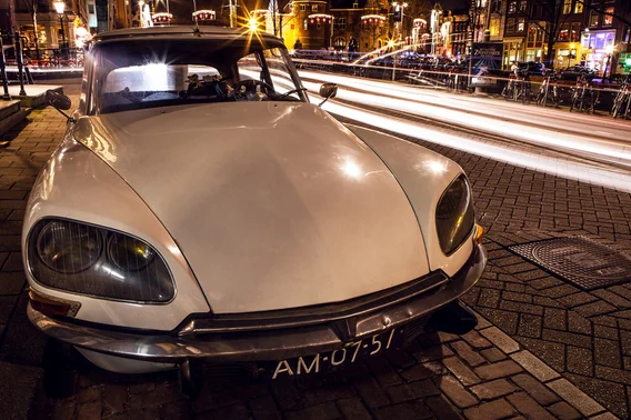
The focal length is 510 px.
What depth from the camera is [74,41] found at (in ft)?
163

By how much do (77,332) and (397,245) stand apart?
4.61 ft

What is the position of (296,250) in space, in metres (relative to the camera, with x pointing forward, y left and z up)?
(2.14, 0.08, -0.17)

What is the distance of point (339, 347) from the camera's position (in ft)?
6.63

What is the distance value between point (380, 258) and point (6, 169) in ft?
20.3

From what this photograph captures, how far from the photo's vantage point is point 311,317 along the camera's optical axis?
2.03 metres

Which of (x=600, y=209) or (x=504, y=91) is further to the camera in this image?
(x=504, y=91)

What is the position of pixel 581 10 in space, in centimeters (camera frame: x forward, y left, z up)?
(5592, -2930, 2196)

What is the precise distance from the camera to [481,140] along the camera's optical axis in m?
10.2

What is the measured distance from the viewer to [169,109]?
11.2 feet

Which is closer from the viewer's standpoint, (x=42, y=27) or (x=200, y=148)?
(x=200, y=148)

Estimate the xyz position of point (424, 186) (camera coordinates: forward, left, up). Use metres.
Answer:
(2.63, -0.57, 0.12)

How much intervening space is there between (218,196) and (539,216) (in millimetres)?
4291

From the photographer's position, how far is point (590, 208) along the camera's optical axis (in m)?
5.78

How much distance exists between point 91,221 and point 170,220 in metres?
0.32

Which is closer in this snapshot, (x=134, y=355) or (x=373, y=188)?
(x=134, y=355)

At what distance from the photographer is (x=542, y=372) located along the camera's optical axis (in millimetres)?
2790

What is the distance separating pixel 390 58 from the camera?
56702mm

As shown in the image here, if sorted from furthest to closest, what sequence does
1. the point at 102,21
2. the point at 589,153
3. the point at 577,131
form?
the point at 102,21, the point at 577,131, the point at 589,153

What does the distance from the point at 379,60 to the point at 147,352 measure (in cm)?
4883

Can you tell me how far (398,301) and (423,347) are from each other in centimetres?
97

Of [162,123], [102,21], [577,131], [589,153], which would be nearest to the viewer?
[162,123]

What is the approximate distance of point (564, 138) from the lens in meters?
10.6
